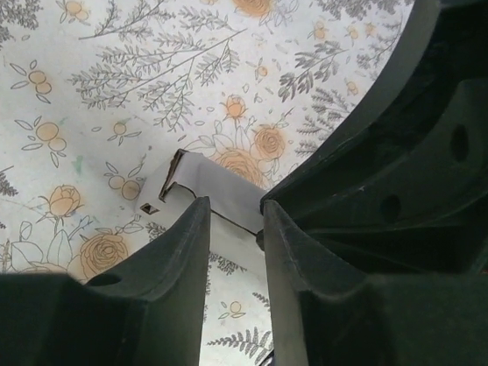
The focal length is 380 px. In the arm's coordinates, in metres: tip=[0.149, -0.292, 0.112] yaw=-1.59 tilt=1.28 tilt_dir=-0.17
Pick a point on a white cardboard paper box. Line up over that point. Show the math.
White cardboard paper box: at (189, 177)
Where the gripper would land: (239, 207)
Error right in the image ≈ -0.013 m
Error up in the image ≈ 0.017 m
Image right, in the arm's axes = (cos(yaw), sin(yaw)) = (cos(-1.59), sin(-1.59)) = (-0.019, -1.000)
Image up, in the arm's axes = (-sin(yaw), cos(yaw)) = (1.000, -0.019)
Move = error right × image right + error up × image up = -0.013 × (-0.019, -1.000) + 0.017 × (1.000, -0.019) = (0.017, 0.013) m
New position = tip + move = (0.149, -0.292) + (0.017, 0.013) = (0.166, -0.279) m
Distance to move = √(0.017² + 0.013²) = 0.021 m
Lined up already (within 0.02 m)? 0.021 ≥ 0.02, so no
